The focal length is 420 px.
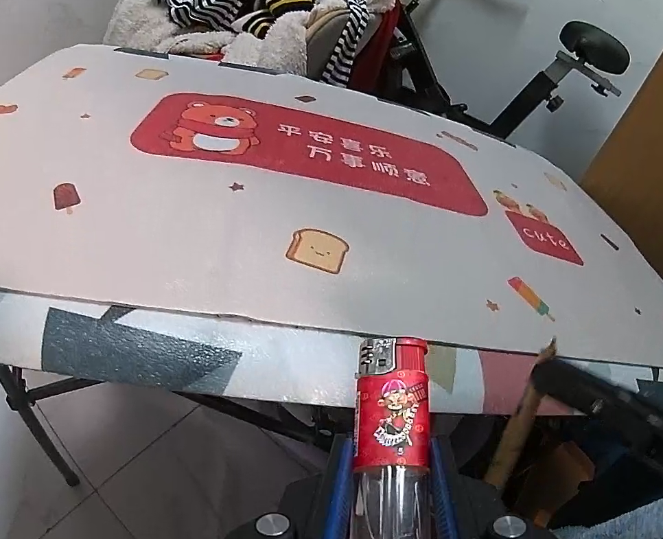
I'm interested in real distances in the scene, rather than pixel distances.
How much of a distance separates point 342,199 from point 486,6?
4.324ft

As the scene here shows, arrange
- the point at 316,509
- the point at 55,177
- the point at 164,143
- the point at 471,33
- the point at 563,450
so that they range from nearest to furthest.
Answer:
the point at 316,509 < the point at 55,177 < the point at 164,143 < the point at 563,450 < the point at 471,33

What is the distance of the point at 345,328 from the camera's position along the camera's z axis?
0.252 meters

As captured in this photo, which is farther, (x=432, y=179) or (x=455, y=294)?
(x=432, y=179)

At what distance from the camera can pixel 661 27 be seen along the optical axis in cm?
85.0

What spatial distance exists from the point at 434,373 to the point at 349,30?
78.7 cm

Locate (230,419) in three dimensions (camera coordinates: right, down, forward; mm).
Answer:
(-184, 258, 703)

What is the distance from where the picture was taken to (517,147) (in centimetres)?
72.6

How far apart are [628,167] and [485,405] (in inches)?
27.78

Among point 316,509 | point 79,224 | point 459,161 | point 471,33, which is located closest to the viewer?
point 316,509

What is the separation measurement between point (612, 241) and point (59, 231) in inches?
26.47

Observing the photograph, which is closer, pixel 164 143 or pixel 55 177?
pixel 55 177

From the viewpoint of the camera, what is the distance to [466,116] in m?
1.128

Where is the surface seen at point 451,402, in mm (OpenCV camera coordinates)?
(73, 81, 242)

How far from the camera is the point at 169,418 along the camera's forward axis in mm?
671

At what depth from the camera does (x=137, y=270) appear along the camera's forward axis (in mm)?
242

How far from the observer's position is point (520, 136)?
50.82 inches

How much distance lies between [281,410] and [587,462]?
2.445 feet

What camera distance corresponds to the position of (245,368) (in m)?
0.219

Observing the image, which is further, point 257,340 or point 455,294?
point 455,294

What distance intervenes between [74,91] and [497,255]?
51.9cm

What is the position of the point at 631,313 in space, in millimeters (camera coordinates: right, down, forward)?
(329, 37, 381)

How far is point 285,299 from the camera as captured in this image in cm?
25.7
